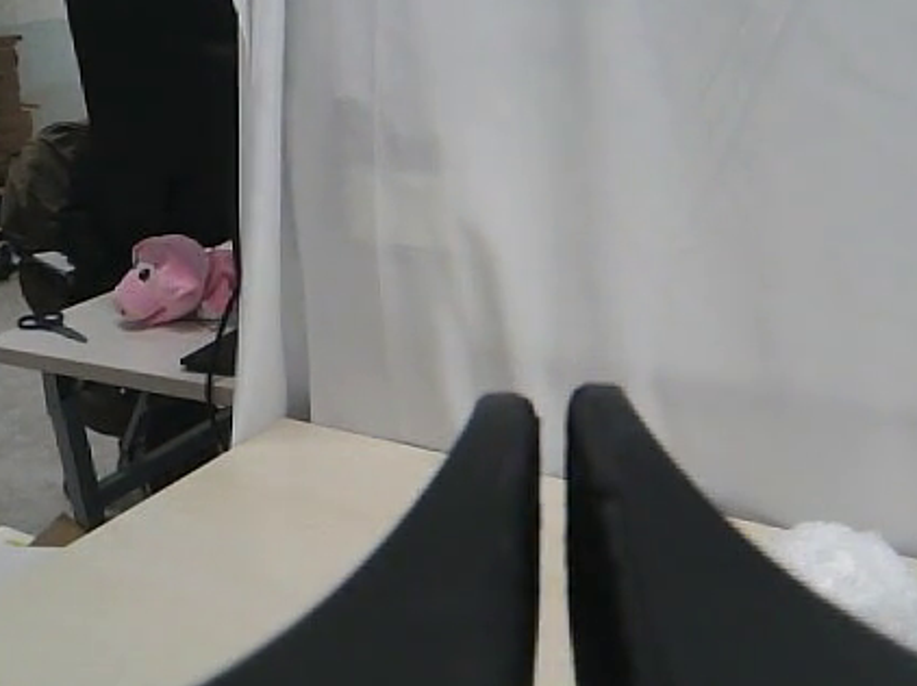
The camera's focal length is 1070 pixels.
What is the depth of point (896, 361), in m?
0.831
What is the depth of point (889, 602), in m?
0.524
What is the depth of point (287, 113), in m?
1.048
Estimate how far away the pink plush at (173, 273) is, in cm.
162.3
